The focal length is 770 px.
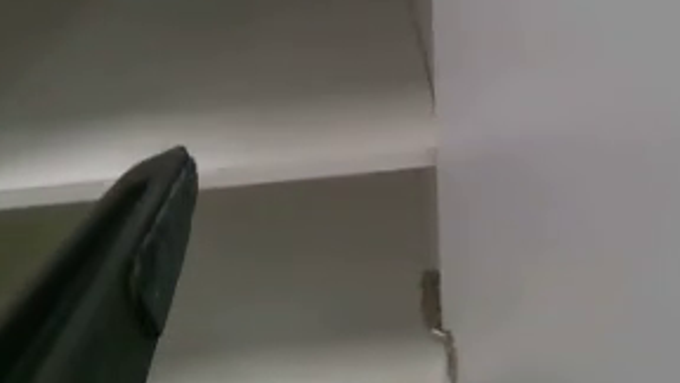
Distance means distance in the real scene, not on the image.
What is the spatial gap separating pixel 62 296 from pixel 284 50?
544mm

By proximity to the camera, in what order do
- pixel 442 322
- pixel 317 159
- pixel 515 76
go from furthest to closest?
1. pixel 442 322
2. pixel 317 159
3. pixel 515 76

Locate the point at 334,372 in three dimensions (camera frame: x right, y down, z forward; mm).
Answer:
(-5, 164, 702)

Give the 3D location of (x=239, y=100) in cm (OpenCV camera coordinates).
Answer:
(-7.4, -6.7, 58.3)

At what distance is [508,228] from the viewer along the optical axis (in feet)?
1.271

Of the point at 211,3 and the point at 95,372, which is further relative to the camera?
the point at 211,3

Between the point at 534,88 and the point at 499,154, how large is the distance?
7.4cm

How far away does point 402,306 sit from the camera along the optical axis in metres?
0.744

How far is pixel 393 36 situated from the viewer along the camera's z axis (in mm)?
625

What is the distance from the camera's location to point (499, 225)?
0.408 m

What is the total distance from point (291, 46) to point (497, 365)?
30.9cm

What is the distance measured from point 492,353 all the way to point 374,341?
0.256m

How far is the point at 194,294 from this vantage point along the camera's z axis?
784 mm

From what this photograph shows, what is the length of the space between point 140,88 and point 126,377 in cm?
52.9

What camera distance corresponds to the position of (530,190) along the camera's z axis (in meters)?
0.344

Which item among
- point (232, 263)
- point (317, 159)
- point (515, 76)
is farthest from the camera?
point (232, 263)

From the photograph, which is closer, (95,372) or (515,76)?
(95,372)

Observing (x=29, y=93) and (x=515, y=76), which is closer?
(x=515, y=76)

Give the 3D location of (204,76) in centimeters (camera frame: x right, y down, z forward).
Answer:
(-10.4, -8.8, 61.0)

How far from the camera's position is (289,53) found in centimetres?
62.4

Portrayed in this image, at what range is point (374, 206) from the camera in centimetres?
83.0

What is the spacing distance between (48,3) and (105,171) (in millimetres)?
274

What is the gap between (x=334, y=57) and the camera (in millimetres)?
610
